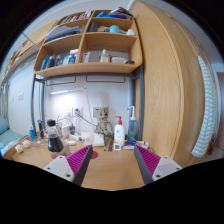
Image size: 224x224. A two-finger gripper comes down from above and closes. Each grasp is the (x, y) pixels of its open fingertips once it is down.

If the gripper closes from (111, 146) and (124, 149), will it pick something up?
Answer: Yes

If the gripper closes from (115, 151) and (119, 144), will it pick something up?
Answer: No

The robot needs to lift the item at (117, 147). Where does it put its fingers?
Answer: [[110, 147], [124, 148]]

